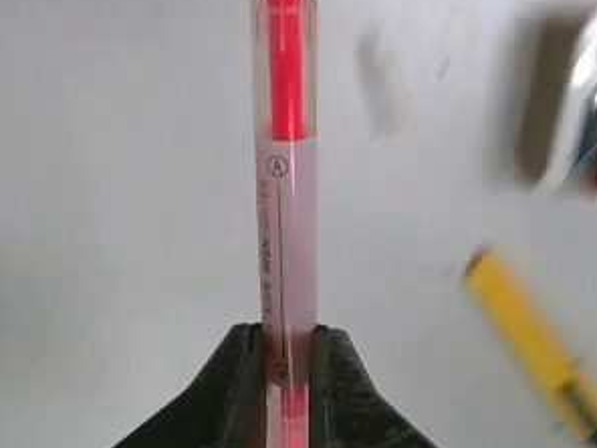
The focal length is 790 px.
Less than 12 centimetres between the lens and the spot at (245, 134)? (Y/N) N.
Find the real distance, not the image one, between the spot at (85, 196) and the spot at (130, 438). About 17.8 centimetres.
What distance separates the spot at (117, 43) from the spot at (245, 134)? About 4.9 centimetres.
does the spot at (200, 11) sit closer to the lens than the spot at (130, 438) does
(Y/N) N.
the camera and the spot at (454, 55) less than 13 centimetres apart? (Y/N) N.
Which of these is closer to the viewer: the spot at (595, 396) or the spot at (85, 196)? The spot at (85, 196).
